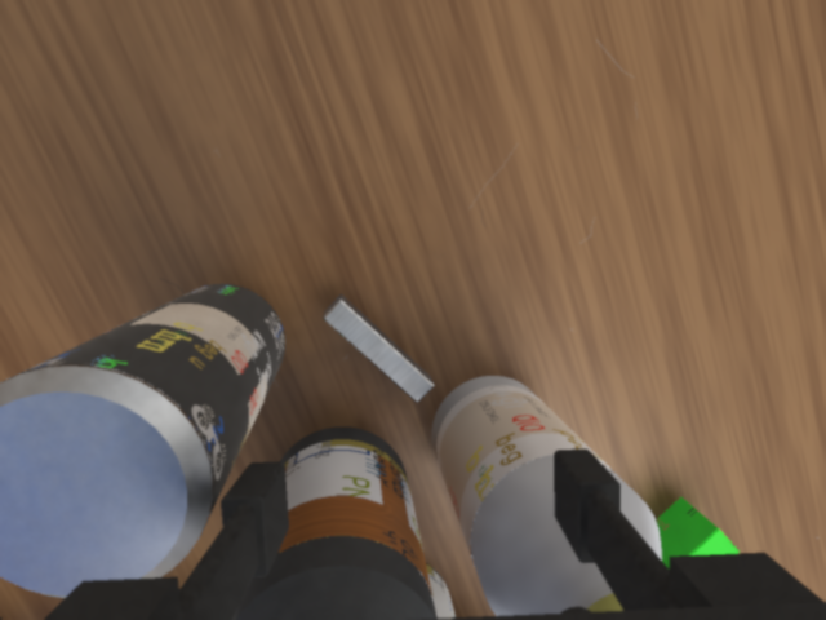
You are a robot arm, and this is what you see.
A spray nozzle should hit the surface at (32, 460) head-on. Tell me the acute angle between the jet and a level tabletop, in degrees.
~90°
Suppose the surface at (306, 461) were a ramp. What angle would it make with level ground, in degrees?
~90°
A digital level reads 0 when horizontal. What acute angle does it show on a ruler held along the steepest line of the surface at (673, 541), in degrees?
~90°
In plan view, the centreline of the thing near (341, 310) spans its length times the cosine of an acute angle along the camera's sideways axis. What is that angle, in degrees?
~45°
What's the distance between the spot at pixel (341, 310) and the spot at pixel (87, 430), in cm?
~13 cm
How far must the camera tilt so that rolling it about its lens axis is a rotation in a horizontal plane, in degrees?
~12°
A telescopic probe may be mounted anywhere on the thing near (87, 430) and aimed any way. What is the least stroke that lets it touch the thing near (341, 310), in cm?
~2 cm
